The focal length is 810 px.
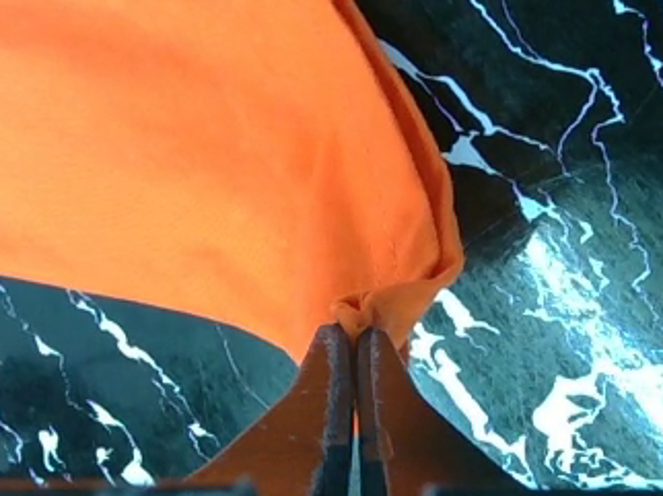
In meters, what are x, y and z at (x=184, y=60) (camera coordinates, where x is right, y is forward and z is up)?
(-0.039, 0.218, 0.050)

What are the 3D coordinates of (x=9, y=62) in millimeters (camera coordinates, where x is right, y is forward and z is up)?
(-96, 243, 55)

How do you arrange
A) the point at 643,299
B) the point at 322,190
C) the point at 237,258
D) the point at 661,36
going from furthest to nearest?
1. the point at 237,258
2. the point at 322,190
3. the point at 643,299
4. the point at 661,36

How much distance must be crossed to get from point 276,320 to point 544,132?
9.5 cm

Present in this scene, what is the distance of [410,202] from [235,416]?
0.11 meters

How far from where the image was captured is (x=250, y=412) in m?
0.27

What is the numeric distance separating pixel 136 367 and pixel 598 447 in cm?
15.8

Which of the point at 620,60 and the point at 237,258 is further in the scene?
the point at 237,258

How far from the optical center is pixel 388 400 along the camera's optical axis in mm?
106

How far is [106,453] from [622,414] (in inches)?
7.82

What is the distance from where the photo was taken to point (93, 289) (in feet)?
0.86

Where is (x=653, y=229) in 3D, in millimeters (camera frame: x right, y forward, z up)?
(73, 178, 4)

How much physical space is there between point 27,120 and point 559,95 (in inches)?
6.21

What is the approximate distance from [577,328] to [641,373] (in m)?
0.02

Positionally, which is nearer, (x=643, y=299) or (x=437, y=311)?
(x=643, y=299)

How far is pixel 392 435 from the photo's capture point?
0.308 ft

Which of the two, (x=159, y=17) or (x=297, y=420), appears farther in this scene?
(x=159, y=17)

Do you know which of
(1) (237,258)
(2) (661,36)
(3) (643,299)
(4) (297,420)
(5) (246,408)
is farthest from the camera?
(5) (246,408)

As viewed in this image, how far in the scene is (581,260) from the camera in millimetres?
190

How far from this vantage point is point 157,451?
0.30m

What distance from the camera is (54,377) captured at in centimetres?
31.1

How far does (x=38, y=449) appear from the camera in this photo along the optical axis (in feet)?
1.10

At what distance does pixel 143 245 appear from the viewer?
0.804 feet
